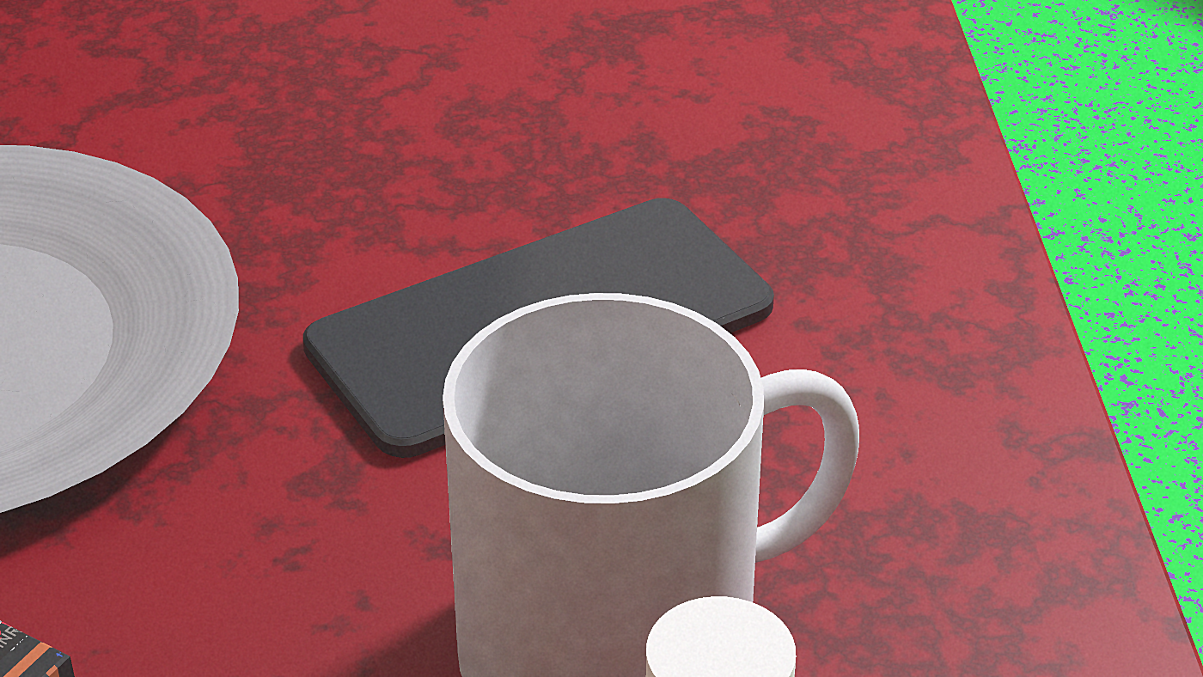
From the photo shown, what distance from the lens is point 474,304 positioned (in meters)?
0.81

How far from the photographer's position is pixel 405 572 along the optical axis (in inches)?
28.37

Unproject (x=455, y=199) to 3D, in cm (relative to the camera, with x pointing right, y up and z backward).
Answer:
(-5.4, 5.1, -86.9)

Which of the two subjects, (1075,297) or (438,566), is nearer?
(438,566)

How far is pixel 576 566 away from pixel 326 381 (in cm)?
19.6

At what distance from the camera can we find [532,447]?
692mm

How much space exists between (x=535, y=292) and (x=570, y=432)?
4.98 inches

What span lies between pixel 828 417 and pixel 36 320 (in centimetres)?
29.4

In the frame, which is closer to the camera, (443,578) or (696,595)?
(696,595)

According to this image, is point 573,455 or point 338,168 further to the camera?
point 338,168

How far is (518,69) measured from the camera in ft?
3.07

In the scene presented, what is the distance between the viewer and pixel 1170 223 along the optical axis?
2128 millimetres

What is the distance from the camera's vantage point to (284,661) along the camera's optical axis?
2.272 ft

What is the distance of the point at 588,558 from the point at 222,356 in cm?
20.8

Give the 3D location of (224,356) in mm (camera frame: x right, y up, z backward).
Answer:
(-127, -6, -800)

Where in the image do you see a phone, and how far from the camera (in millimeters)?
(440, 314), 804 millimeters

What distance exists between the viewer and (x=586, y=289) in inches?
32.07

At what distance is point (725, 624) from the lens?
1.572 feet
